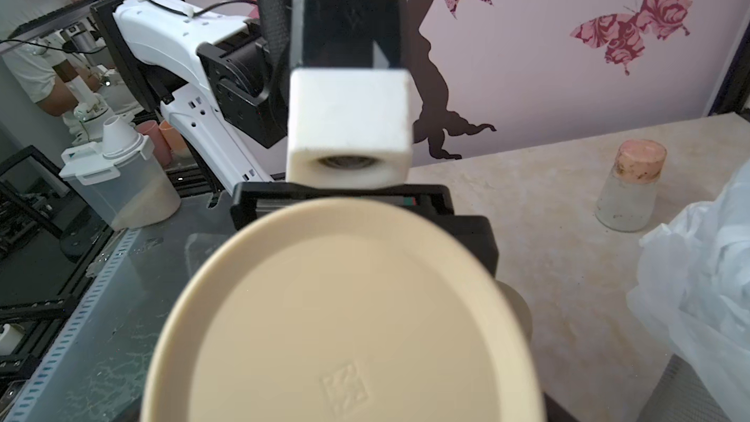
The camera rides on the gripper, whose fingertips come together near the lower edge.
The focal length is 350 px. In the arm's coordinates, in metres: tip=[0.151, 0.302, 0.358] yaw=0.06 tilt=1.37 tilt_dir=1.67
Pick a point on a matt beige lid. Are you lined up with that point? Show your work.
Matt beige lid: at (343, 404)
Going straight down, the gripper lands at: (342, 409)
Gap right in the picture ≈ 0.005 m
Gap up in the picture ≈ -0.011 m
Picture right, in the arm's axes = (cos(yaw), sin(yaw)) = (cos(0.06), sin(0.06)) = (0.998, 0.060)
Picture up, in the arm's axes = (-sin(yaw), cos(yaw)) = (-0.060, 0.998)
Move = gap right · picture right + gap up · picture up = 0.005 · (0.998, 0.060) + (-0.011) · (-0.060, 0.998) = (0.006, -0.011) m
Goal = tip + move = (0.151, 0.302) + (0.006, -0.011) = (0.157, 0.291) m
Length of the move = √(0.006² + (-0.011)²) = 0.013 m
Lined up (within 0.02 m)? 0.013 < 0.02, so yes
